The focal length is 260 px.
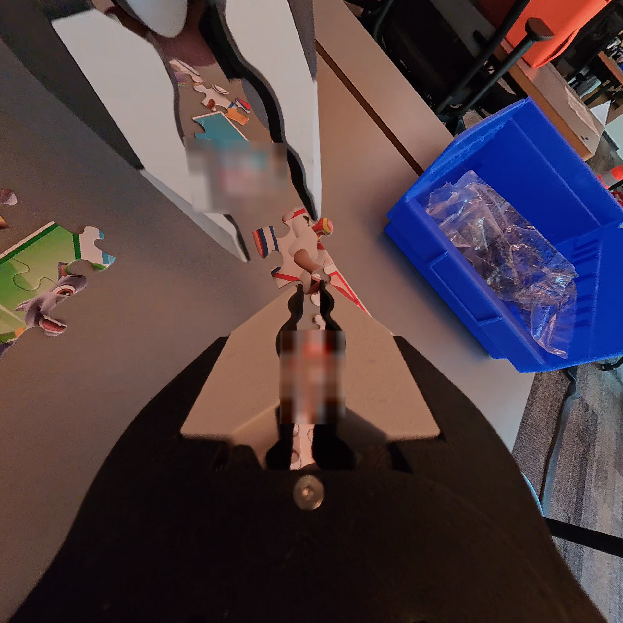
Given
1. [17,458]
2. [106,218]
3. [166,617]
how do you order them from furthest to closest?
[106,218] → [17,458] → [166,617]

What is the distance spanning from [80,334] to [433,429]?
0.177m

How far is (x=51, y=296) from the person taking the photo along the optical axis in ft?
0.474

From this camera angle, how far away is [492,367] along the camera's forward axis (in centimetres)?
28.2

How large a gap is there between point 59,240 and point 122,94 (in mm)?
112

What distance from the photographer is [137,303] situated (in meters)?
0.161

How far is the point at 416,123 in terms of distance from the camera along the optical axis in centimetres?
40.9

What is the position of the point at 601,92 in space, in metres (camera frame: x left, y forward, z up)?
(-2.718, 2.453, 2.057)

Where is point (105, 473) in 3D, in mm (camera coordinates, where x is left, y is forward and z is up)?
(44, 56, -34)

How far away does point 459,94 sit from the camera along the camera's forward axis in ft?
3.591

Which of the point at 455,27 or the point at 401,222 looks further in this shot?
the point at 455,27

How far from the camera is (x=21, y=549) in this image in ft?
0.363

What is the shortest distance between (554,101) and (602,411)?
1870 mm

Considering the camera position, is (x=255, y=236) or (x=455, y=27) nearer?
(x=255, y=236)

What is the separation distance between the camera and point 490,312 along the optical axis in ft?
0.784

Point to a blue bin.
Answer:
[506, 242]

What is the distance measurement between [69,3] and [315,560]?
0.150 m

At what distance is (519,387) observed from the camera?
0.950ft
